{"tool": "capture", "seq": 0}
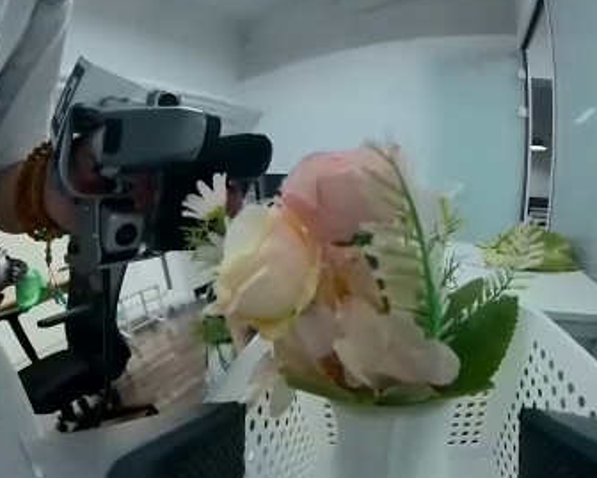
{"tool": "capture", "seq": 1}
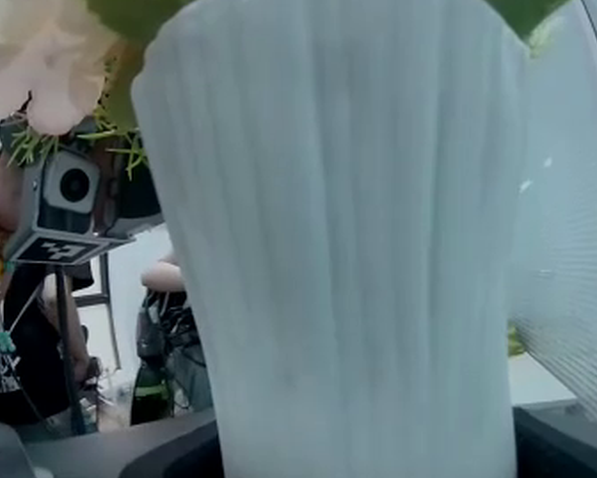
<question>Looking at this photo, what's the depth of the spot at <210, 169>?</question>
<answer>The spot at <210, 169> sits about 0.11 metres away.</answer>
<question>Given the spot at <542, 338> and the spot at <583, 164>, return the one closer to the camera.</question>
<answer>The nearer one is the spot at <583, 164>.</answer>
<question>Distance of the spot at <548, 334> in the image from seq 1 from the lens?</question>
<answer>The spot at <548, 334> in the image from seq 1 sits about 0.63 metres away.</answer>
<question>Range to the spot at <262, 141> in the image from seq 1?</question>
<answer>The camera is 0.10 metres from the spot at <262, 141> in the image from seq 1.</answer>
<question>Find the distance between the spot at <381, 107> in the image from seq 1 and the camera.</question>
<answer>The depth is 0.09 metres.</answer>
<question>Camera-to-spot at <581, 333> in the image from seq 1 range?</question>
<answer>0.45 metres from the camera.</answer>
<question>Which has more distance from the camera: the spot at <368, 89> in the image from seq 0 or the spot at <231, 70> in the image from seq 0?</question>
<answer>the spot at <231, 70> in the image from seq 0</answer>
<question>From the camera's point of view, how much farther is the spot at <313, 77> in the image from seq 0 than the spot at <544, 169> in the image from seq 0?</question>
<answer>I'd say 1.19 metres.</answer>
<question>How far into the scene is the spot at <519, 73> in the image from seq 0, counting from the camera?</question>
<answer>The camera is 1.61 metres from the spot at <519, 73> in the image from seq 0.</answer>
